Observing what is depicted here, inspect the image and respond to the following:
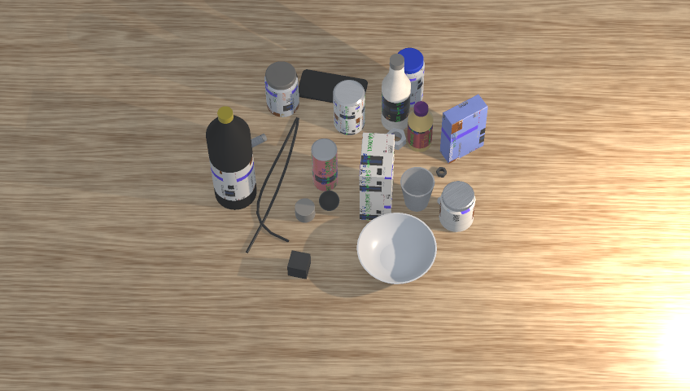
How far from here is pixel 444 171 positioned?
11.827ft

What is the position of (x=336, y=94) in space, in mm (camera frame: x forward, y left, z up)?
(3567, 18, 208)

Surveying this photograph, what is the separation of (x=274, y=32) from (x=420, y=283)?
686mm

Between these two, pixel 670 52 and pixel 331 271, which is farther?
pixel 670 52

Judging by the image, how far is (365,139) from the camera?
3.442m

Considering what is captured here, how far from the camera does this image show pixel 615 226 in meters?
3.548

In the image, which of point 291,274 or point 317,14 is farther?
point 317,14

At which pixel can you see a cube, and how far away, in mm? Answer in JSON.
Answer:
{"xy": [299, 264], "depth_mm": 3471}

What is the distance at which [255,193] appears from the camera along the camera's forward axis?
3.577 meters

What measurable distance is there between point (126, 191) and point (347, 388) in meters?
0.642

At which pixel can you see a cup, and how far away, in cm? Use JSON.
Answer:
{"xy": [417, 187], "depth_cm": 358.0}

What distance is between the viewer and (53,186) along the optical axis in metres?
3.610

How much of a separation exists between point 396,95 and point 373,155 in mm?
180

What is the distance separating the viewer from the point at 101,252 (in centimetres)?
353.2

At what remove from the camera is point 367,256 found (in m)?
3.501

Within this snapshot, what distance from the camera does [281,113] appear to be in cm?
366.6

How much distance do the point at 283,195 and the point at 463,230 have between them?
382 mm

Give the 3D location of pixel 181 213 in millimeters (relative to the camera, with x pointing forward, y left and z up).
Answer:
(3574, 340, -38)
